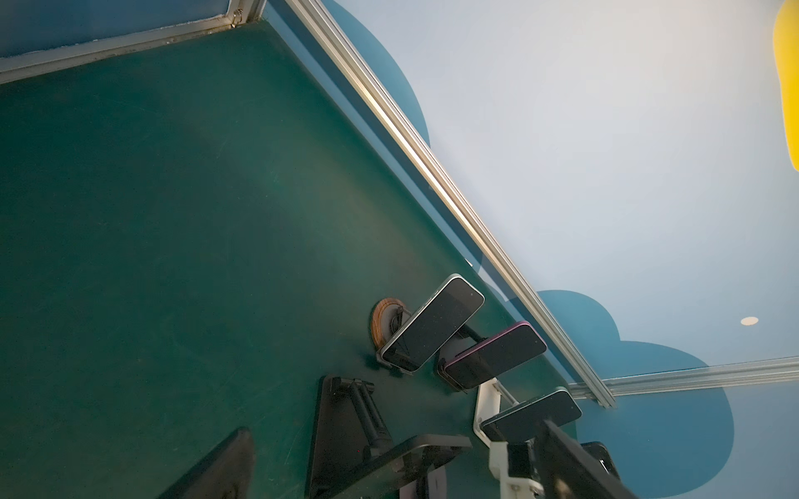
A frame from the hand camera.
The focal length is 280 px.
**What size is the phone @ (456, 300) along its longest edge? Give it in cm. Answer in JSON.**
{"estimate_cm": 14.3}

